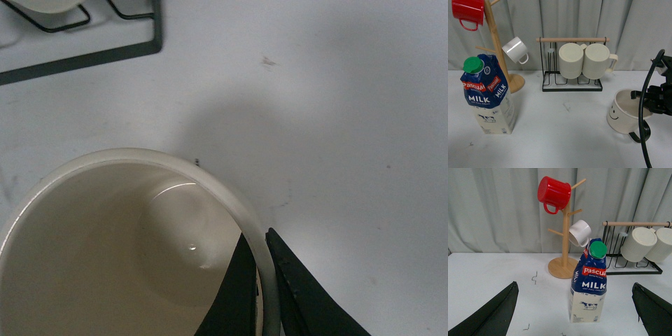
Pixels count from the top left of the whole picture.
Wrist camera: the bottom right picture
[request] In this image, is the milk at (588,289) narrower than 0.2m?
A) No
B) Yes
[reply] B)
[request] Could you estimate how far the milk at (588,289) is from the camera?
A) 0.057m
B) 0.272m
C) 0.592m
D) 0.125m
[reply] B)
